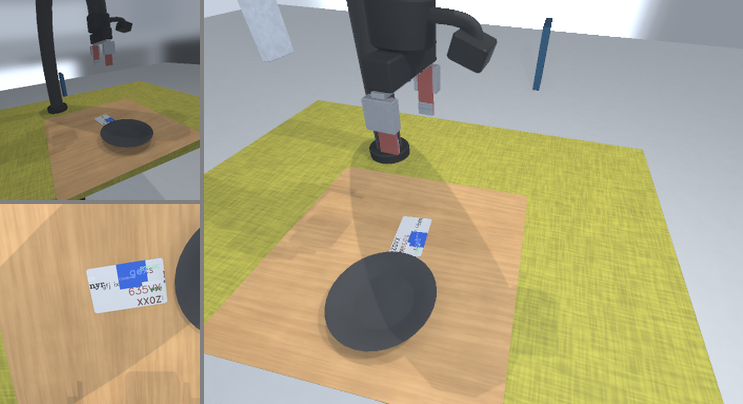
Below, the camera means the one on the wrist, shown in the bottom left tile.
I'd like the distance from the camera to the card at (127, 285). Around 0.302 meters.
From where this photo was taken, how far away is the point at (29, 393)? Around 0.367 meters.
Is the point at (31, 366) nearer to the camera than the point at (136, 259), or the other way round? The point at (136, 259).
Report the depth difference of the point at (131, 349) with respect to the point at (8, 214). Around 0.049 meters.
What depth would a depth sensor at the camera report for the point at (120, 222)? Around 0.278 meters.
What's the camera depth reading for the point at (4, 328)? Around 0.333 meters.
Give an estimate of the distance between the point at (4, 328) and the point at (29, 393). Around 0.098 meters.
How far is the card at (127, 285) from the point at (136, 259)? Around 0.031 meters.
